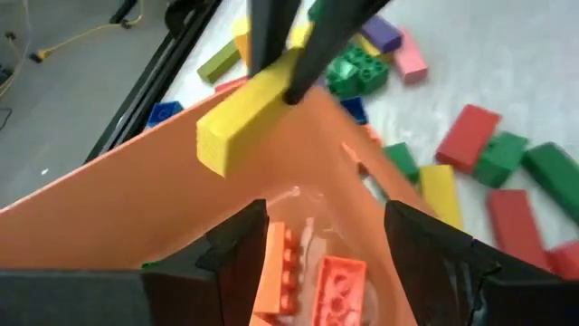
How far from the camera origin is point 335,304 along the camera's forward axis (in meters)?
0.199

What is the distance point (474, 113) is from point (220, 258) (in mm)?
273

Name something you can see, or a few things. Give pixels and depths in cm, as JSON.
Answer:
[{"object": "block", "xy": [254, 112], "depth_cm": 10.9}]

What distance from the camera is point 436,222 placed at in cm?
8.5

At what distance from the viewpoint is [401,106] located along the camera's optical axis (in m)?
0.299

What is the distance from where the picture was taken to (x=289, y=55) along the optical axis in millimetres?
133

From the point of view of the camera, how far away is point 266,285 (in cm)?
20.4

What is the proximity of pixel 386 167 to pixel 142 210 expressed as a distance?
0.187 m

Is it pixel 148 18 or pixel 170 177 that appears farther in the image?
pixel 148 18

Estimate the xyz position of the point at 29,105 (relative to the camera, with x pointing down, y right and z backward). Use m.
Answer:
(-0.410, -1.782, -1.965)

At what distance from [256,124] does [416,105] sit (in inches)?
9.24

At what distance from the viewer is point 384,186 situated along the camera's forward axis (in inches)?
6.14

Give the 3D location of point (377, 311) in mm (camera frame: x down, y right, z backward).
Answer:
(103, 61, -206)

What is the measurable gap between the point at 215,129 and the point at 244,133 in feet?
0.036

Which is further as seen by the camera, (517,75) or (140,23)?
(140,23)

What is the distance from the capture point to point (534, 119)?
0.260 m

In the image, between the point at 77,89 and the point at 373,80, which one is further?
the point at 77,89

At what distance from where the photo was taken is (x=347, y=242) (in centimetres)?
23.7
